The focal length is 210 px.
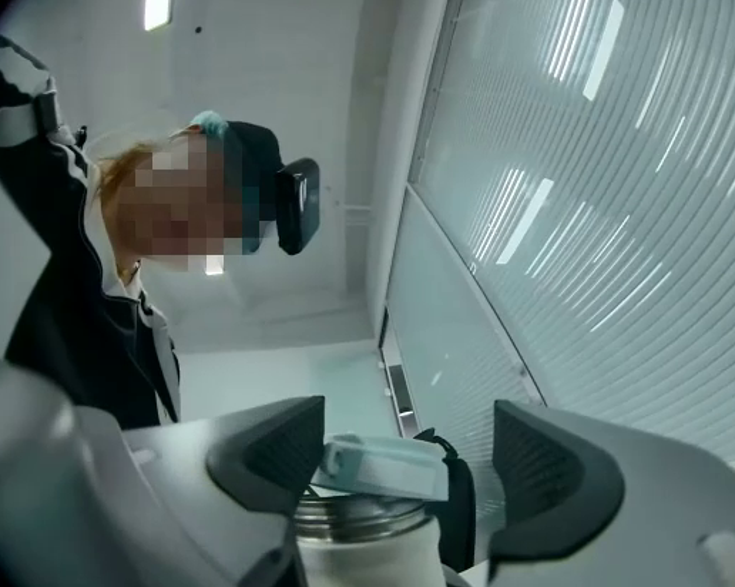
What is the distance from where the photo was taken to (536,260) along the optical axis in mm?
422

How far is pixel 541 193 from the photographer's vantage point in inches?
15.00

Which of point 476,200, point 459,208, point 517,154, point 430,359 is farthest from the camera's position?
point 430,359

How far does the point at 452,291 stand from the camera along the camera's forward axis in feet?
2.74

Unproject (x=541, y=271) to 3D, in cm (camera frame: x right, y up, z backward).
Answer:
(40.9, 5.6, -40.8)

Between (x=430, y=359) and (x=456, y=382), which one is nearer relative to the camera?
(x=456, y=382)

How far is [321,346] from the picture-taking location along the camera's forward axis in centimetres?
278.4

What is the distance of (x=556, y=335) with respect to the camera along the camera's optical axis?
369mm

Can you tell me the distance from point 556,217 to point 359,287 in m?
3.17

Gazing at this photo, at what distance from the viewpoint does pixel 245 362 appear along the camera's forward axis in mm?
2574

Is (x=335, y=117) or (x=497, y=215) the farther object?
(x=335, y=117)

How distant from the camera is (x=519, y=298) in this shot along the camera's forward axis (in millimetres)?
484

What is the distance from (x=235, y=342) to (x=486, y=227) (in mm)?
3190

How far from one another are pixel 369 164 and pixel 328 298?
6.578ft

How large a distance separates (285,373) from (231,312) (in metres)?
1.40

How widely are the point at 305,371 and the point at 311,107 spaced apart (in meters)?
2.75

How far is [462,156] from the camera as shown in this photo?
69.8 cm

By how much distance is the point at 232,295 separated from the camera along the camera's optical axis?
117.23 inches

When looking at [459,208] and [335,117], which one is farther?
[335,117]

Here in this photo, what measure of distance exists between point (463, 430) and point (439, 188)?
43.20 inches

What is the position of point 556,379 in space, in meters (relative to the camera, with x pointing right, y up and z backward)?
(0.425, -0.201, -0.358)

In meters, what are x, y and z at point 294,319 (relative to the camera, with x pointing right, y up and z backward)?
(-1.053, -0.370, -3.068)

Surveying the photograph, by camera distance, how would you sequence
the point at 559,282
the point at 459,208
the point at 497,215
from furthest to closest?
1. the point at 459,208
2. the point at 497,215
3. the point at 559,282
